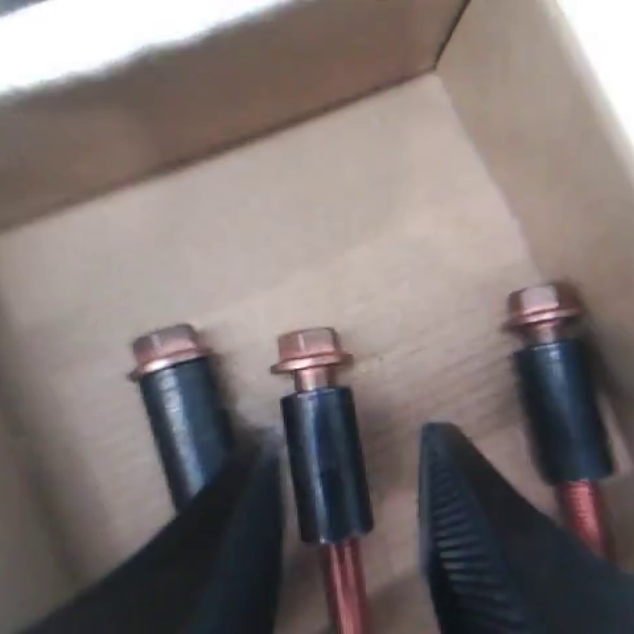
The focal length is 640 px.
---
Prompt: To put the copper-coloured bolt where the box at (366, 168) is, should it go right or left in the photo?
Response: right

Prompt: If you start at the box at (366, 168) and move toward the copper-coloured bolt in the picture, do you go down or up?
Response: down

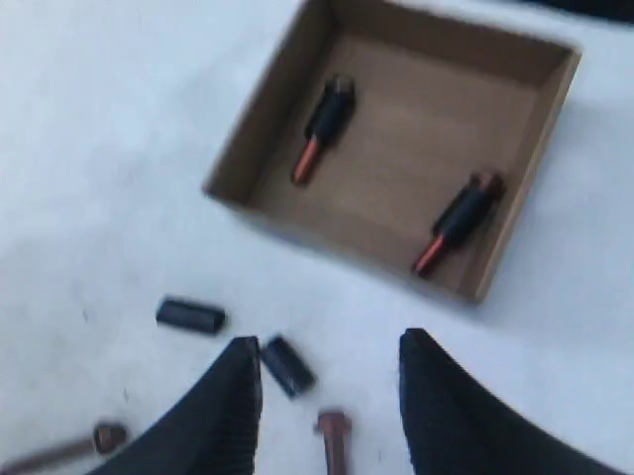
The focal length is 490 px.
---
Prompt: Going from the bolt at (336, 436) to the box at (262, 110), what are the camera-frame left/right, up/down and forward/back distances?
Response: 1.5 inches left; 6.4 inches up; 0.7 inches forward

